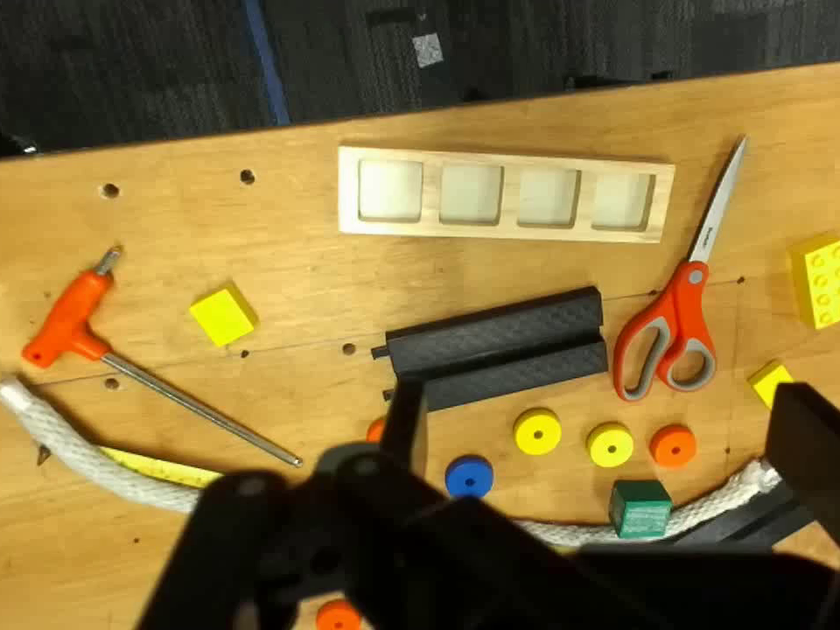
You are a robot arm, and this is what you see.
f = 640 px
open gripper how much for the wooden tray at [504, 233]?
5.3 cm

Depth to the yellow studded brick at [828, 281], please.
46.3 cm

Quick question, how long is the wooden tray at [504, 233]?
21.5 cm

